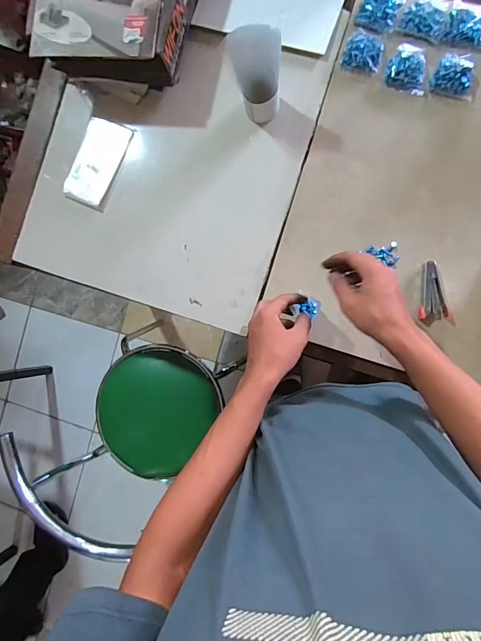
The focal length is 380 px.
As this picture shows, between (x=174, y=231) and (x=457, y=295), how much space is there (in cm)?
48.4

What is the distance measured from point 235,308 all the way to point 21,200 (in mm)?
462

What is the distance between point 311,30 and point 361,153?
232 millimetres

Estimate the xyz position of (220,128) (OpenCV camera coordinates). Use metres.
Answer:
(-0.036, -0.344, 0.678)

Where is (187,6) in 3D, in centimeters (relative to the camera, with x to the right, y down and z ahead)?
(-8.9, -53.1, 64.0)

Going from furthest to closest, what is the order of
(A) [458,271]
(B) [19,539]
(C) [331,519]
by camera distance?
1. (B) [19,539]
2. (A) [458,271]
3. (C) [331,519]

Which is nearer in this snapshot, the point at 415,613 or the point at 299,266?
the point at 415,613

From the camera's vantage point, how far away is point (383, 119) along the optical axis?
0.628 meters

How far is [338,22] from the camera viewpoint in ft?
2.113

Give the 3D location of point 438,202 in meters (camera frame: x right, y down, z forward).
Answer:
(0.321, -0.192, 0.615)

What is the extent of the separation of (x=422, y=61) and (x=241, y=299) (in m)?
0.480

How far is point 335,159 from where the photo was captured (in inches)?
25.31

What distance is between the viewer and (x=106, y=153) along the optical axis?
70.3 centimetres

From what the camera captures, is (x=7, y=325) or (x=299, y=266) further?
(x=7, y=325)

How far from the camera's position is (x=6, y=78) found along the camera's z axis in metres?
1.632

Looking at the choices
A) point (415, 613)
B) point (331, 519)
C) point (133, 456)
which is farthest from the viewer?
point (133, 456)

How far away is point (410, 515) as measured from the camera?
0.258 meters

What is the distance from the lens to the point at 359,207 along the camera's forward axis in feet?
2.090

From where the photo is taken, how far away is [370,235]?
0.629m

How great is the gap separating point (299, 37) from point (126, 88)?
1.046 ft

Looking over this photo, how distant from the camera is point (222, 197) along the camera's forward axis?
0.676m

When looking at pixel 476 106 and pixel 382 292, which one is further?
pixel 476 106

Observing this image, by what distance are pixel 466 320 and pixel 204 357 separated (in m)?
0.988
